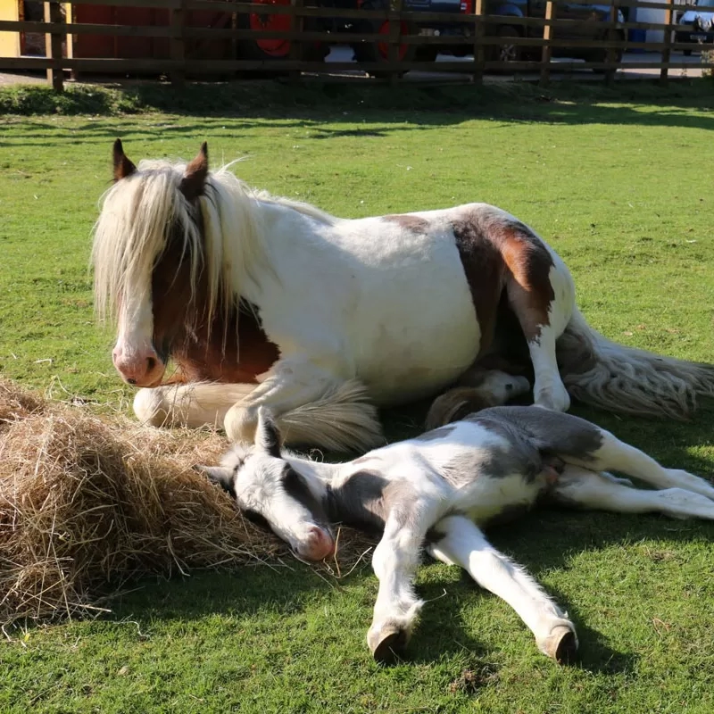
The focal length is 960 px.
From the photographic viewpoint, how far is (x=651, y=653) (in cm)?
302

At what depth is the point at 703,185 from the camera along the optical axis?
475 inches

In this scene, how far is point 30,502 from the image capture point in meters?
3.40

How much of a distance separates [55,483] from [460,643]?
4.99 ft

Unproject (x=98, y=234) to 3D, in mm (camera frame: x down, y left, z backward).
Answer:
(-544, 1146, -4270)

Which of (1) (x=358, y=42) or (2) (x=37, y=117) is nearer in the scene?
(2) (x=37, y=117)

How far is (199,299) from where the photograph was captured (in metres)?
4.50

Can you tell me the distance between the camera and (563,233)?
9.04 meters

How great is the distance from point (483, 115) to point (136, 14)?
6.45m

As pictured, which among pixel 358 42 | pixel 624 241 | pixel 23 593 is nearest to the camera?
pixel 23 593

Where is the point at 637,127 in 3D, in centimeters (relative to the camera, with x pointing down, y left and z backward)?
(-418, -511, -1752)

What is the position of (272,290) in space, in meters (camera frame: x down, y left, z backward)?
(-0.33, 0.42, -4.76)

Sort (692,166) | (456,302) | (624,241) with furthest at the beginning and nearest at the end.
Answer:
(692,166), (624,241), (456,302)

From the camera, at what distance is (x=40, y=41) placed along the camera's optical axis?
1761 cm

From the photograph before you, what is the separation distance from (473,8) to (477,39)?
3.13 metres

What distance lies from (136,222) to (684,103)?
2014 centimetres

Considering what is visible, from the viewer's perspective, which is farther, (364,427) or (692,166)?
(692,166)

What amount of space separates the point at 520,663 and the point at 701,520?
1.32m

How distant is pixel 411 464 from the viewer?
154 inches

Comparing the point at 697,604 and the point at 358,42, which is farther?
the point at 358,42

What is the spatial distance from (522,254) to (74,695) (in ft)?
11.1

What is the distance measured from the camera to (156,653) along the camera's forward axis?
3016 mm

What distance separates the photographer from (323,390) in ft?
15.6
